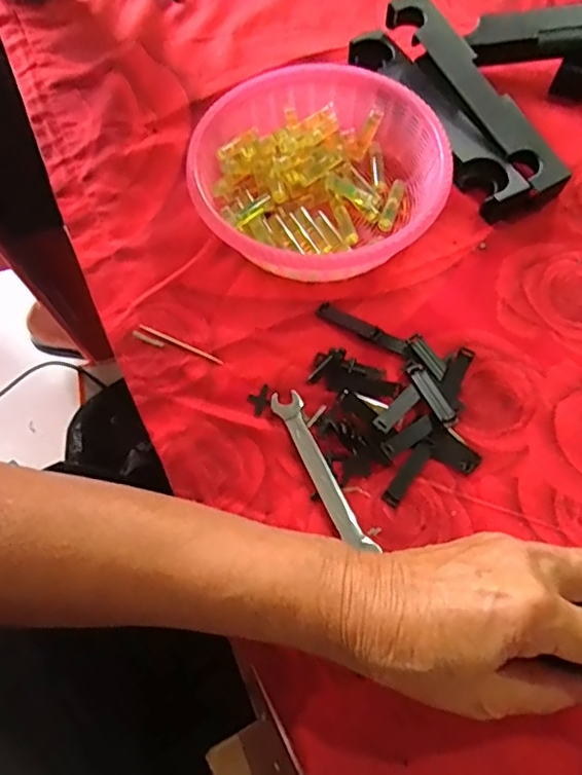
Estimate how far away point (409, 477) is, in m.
0.34
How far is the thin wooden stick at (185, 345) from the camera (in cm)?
38.0
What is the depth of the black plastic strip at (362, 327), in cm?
38.5
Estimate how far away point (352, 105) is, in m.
0.38
